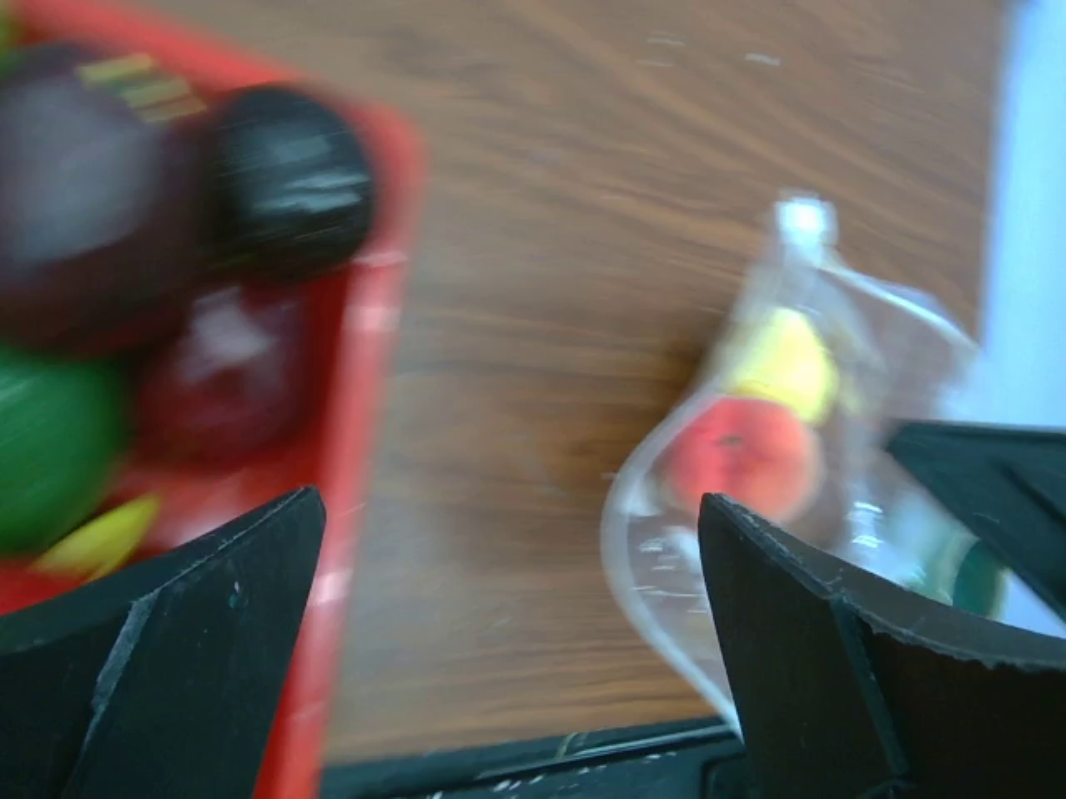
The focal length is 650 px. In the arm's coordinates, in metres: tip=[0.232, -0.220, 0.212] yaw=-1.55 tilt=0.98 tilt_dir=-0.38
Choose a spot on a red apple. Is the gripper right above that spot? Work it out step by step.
Red apple: pixel (224, 392)
Spot straight below the gripper: (362, 473)
Error right in the image ≈ -0.049 m
Error up in the image ≈ 0.030 m
Image right, in the arm's axes = (cos(yaw), sin(yaw)) = (cos(-1.55), sin(-1.55)) = (0.021, -1.000)
Image up, in the arm's axes = (-sin(yaw), cos(yaw)) = (1.000, 0.021)
Move = error right × image right + error up × image up = -0.049 × (0.021, -1.000) + 0.030 × (1.000, 0.021) = (0.029, 0.050) m
Goal = tip + move = (0.232, -0.220) + (0.029, 0.050) = (0.261, -0.170) m
Length of the move = √(0.029² + 0.050²) = 0.058 m
Lined up (within 0.02 m)? 0.058 ≥ 0.02, so no
